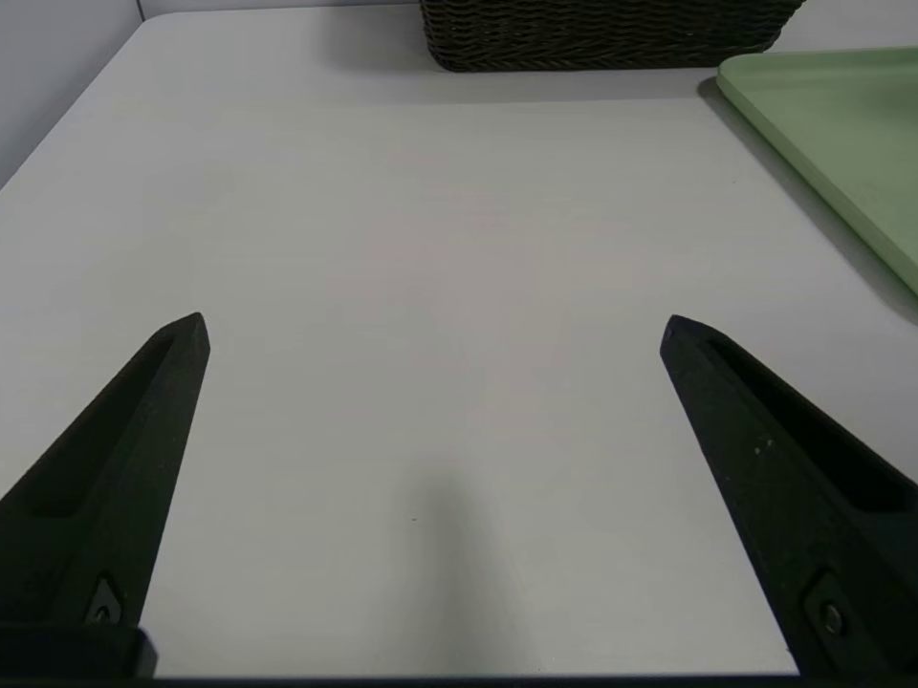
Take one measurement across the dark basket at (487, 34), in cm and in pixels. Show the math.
Actual size ≈ 23.4 cm
Opposite edges: (426, 35), (777, 35)
Size in pixels = 777 - 426 = 351 px
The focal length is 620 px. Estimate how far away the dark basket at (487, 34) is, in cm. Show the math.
Depth = focal length * actual size / size in pixels = 620 * 23.4 / 351 = 41.3 cm
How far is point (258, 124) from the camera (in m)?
0.389
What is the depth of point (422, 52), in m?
0.464
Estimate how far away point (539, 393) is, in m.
0.225
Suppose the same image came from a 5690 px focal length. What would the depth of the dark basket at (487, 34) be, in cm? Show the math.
Depth = focal length * actual size / size in pixels = 5690 * 23.4 / 351 = 379.3 cm
